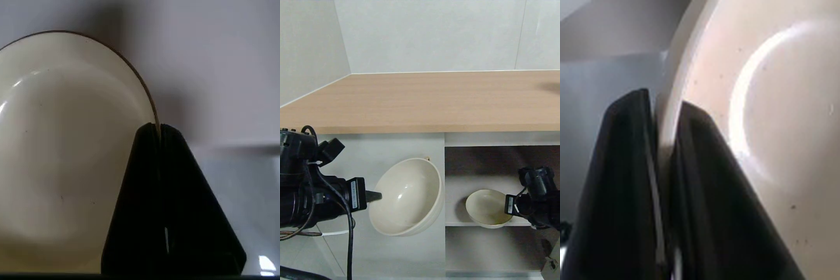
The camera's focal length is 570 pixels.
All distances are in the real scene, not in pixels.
### how far between point (x=821, y=171) and point (x=616, y=73)
My estimate is 68.8 cm.

### the depth at point (x=616, y=73)?
It's 83.5 cm away.

### What's the spatial distance between point (x=761, y=6) and point (x=728, y=30)?
The distance is about 1.2 cm.

### Is it the case that point (x=728, y=30) is closer to the camera than point (x=821, y=171)?
Yes

### Give me the depth of point (x=761, y=6).
Maybe 14.6 cm.

### distance camera point (x=823, y=223)
Close to 17.7 cm.

